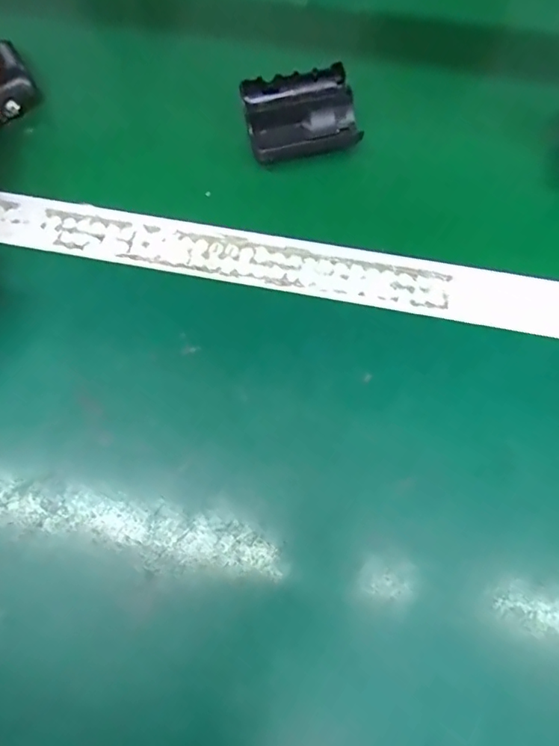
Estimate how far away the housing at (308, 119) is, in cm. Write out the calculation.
Edge pixels: (246, 124), (353, 102)
True size ≈ 8.1 cm
Size in the image = √((353 − 246)² + (124 − 102)²) = 109 px
Focal length ≈ 520 px
Distance from the camera = focal length × true size / size in the image = 520 × 8.1 / 109 = 38.6 cm
